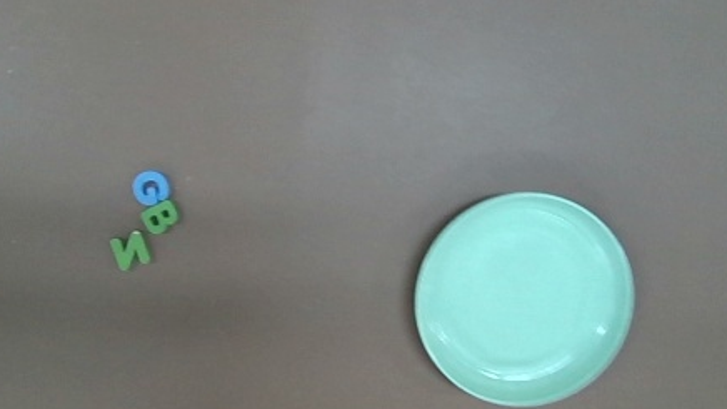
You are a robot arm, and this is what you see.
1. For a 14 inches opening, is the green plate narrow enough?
yes
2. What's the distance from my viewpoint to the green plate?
23.9 inches
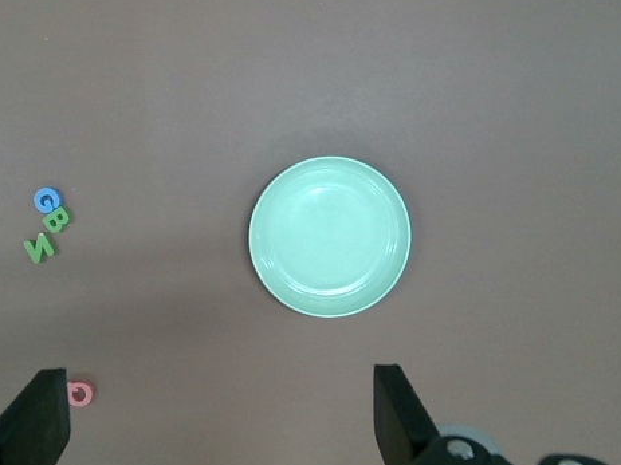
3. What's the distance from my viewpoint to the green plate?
25.7 inches
